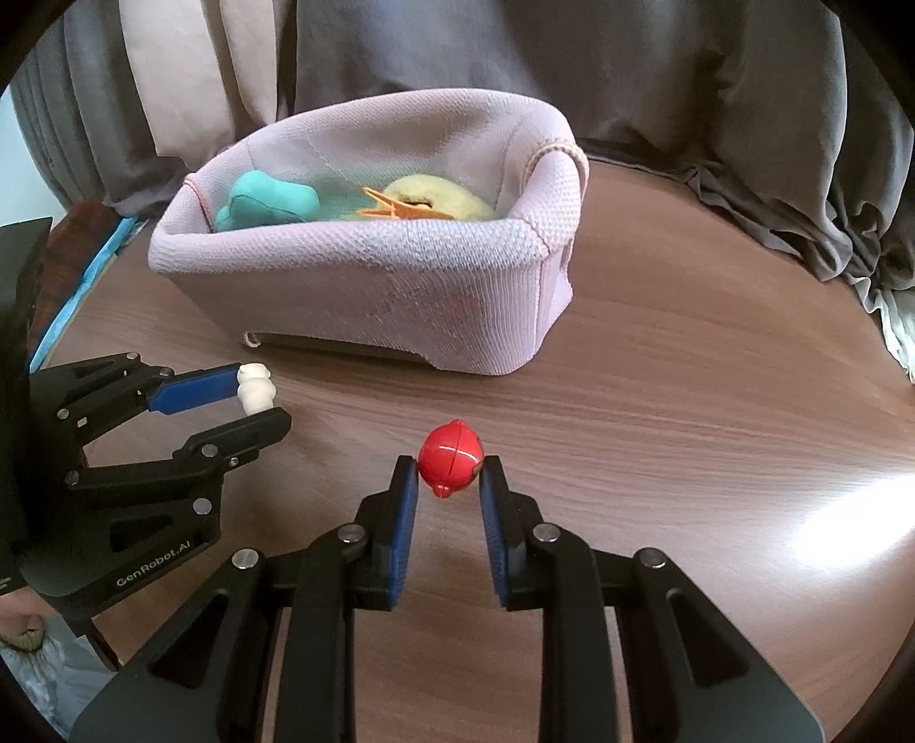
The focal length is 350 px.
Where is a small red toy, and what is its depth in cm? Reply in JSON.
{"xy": [449, 457], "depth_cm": 10.3}
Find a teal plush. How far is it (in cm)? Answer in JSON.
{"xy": [268, 200], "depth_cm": 16.4}
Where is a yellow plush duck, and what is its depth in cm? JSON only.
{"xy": [440, 197], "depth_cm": 14.3}
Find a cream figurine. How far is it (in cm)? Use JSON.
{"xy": [256, 390], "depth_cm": 15.8}
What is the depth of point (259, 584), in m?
0.06
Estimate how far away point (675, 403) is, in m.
0.17
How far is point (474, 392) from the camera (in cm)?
18.8
